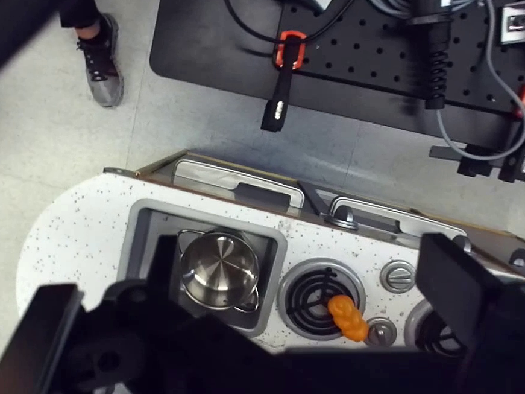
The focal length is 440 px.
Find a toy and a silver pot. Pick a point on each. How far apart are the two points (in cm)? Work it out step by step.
Toy: at (348, 318), depth ≈ 65.7 cm
Silver pot: at (220, 271), depth ≈ 73.1 cm
Difference in the image plane ≈ 20.0 cm
Depth difference = 73.1 - 65.7 = 7.4 cm
Total distance = sqrt(difference in the image plane^2 + depth difference^2) = sqrt(20.0^2 + 7.4^2) = 21.3 cm
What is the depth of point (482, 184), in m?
1.194
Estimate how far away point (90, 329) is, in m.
0.110
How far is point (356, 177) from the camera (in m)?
1.237
